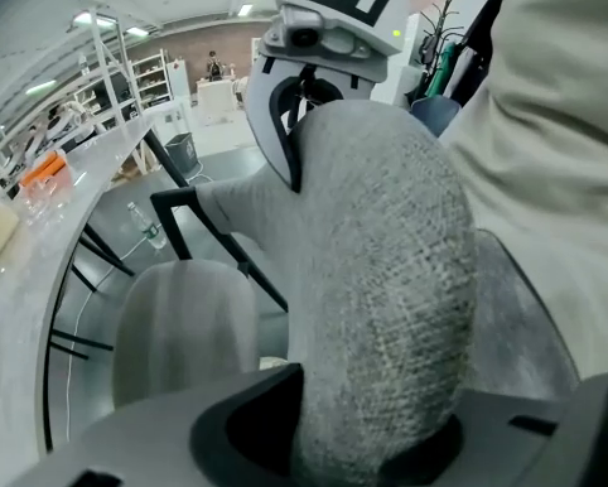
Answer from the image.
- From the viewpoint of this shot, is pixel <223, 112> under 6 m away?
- Yes
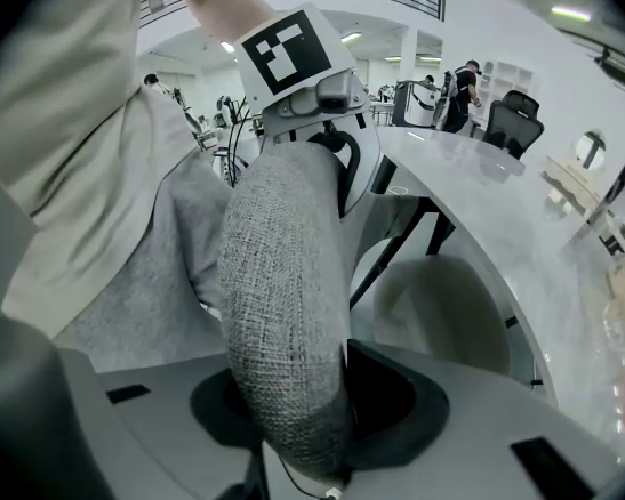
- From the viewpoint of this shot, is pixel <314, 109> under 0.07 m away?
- No
